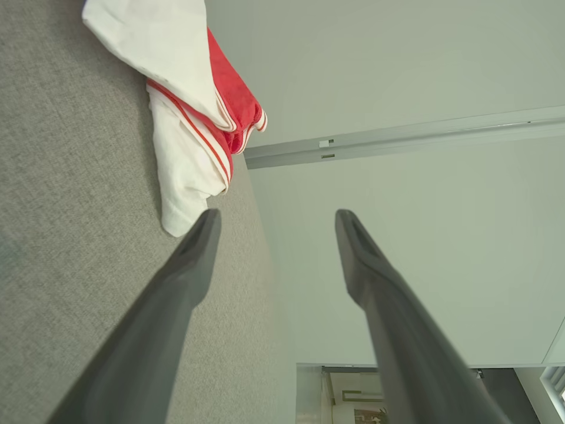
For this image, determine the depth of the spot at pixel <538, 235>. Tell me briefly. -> Looks like 775 mm.
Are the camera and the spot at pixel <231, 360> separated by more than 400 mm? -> No.
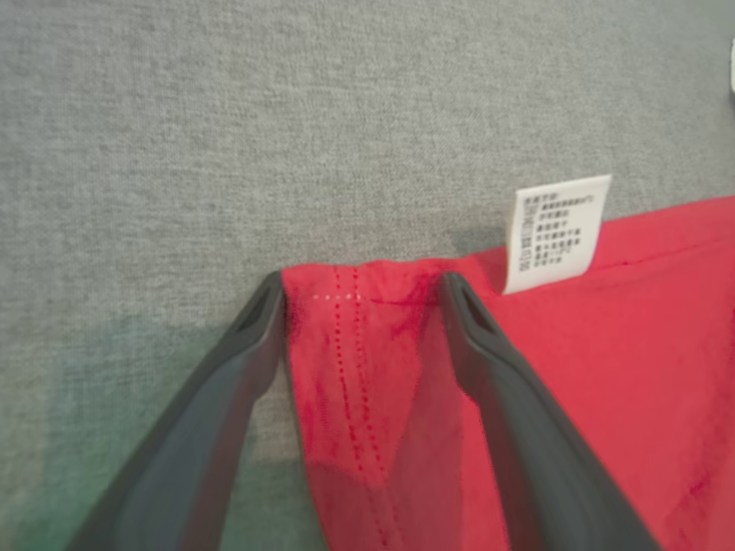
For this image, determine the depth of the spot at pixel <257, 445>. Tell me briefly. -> Looks like 82 mm.
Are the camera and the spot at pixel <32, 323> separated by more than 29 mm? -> Yes.
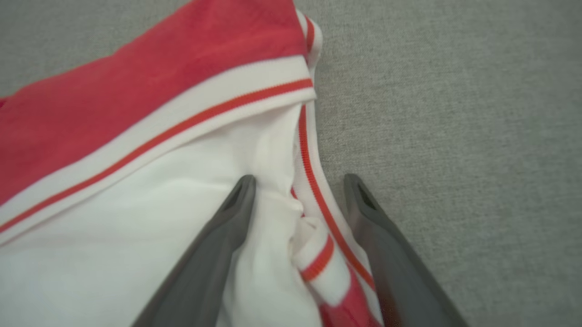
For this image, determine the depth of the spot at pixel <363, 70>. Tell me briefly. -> Looks like 113 mm.
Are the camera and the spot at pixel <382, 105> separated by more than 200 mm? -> No.
